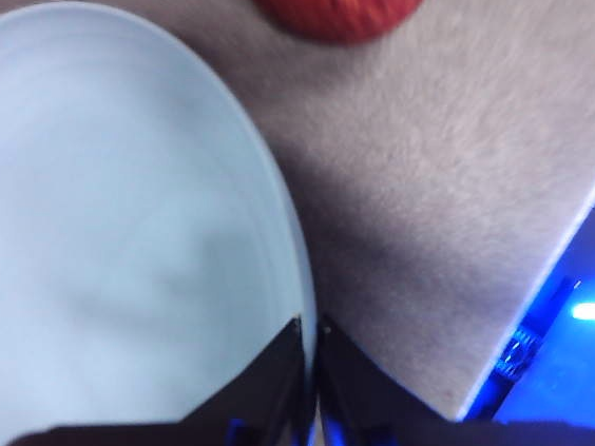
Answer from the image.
For this image, is the apple @ (336, 1) less than 8.2 cm away from the camera? True or false? False.
For this image, is the spot at (204, 46) less than 9 cm away from the camera? True or false? False.
For this image, is the plate @ (115, 223) less than 9 cm away from the camera? True or false? False.
